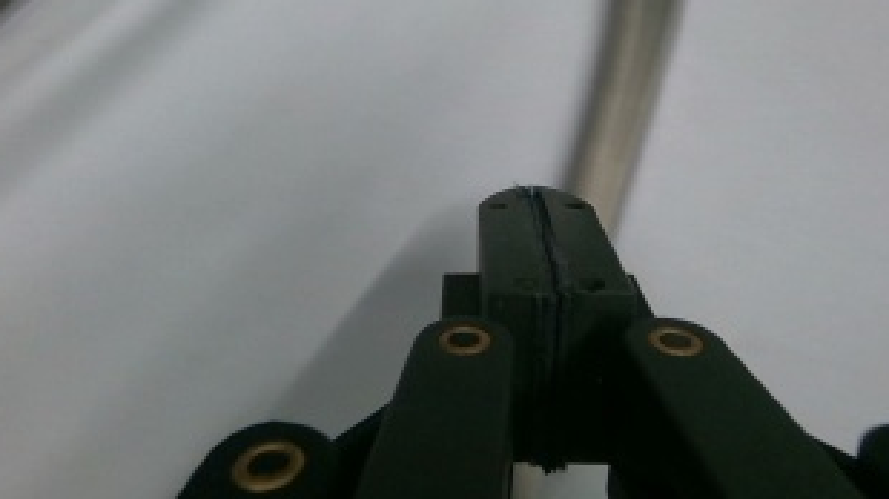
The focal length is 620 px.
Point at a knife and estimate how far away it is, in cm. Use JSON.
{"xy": [623, 73], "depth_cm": 13.9}
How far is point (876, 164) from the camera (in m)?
0.136
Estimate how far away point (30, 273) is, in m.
0.113
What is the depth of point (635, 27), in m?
0.144
